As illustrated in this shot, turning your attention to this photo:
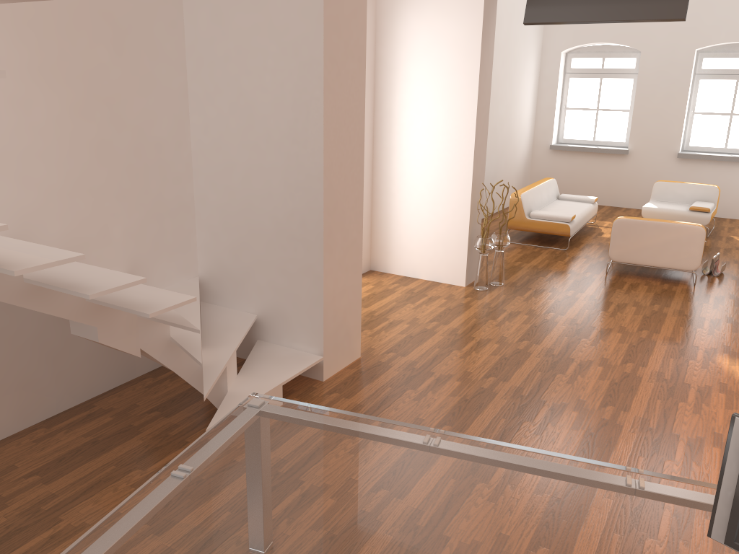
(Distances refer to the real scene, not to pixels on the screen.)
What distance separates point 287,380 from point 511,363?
174 centimetres

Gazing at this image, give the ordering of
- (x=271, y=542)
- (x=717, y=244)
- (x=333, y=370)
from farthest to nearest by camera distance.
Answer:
(x=717, y=244), (x=333, y=370), (x=271, y=542)

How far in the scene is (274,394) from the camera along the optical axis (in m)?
3.92

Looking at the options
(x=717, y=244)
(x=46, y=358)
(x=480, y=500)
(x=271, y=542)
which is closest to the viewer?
(x=271, y=542)

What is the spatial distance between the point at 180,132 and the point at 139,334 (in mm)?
1589

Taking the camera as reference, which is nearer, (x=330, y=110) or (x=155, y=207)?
(x=330, y=110)

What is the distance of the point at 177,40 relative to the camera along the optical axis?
4255mm

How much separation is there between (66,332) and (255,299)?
1.24 meters

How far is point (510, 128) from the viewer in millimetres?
10522

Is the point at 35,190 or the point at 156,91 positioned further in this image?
the point at 156,91

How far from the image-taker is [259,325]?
4592 millimetres

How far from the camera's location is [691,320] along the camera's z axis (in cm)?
575

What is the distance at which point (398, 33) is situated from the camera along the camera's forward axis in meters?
6.28

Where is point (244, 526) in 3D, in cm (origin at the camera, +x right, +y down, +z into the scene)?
(-36, 71, 183)

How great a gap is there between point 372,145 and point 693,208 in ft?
16.8

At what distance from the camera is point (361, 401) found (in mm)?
4149

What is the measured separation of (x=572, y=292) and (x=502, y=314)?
3.57ft

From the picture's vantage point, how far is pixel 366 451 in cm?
221

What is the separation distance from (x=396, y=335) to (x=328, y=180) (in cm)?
170

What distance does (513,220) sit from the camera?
330 inches

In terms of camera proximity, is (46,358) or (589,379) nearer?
(46,358)

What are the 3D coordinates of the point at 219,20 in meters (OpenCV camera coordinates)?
(-0.97, -1.65, 4.13)

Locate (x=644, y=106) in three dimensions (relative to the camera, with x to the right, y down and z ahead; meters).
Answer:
(4.60, -2.86, 10.71)
